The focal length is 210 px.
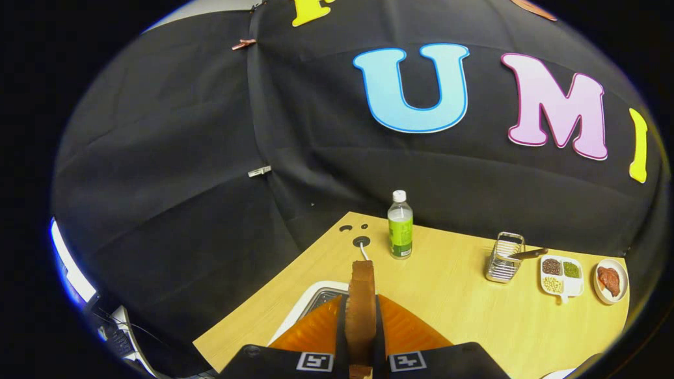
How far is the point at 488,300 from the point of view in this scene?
0.326 meters

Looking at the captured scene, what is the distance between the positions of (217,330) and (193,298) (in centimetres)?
37.1

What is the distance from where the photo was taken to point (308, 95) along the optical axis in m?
0.731

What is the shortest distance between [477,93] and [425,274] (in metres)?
0.565

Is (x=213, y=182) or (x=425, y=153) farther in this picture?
(x=213, y=182)

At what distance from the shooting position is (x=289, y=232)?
3.337ft

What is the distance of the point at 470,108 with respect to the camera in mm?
447

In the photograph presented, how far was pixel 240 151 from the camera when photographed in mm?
816

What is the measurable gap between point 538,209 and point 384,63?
2.228 feet

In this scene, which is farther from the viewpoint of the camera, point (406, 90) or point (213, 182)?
point (213, 182)

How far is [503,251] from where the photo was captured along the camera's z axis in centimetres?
36.9

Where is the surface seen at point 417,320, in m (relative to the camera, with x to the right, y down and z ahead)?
(0.042, 0.082, 0.090)

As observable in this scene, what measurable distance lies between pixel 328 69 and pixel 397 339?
79.5 centimetres

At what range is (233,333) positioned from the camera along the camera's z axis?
368 mm

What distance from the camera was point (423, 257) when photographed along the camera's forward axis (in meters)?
0.532

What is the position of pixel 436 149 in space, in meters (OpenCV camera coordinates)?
(0.285, -0.142, 0.564)

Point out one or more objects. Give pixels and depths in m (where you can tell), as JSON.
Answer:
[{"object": "bread slice", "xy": [361, 309]}, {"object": "small plate", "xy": [609, 281]}, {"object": "wire basket", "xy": [504, 257]}, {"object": "divided dish", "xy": [562, 275]}, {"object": "white toaster", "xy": [312, 296], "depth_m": 0.294}]

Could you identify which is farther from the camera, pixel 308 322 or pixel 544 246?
pixel 544 246
